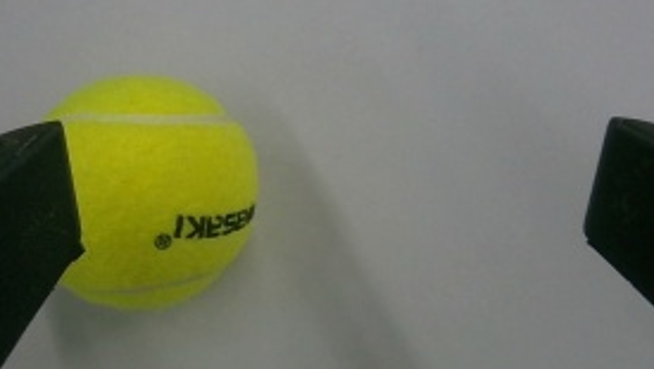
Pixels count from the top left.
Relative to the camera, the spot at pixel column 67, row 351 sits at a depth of 16.1 cm.
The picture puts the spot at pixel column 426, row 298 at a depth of 17.7 cm.
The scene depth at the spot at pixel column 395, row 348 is 17.0 cm.
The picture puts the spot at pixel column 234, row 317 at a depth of 17.0 cm.
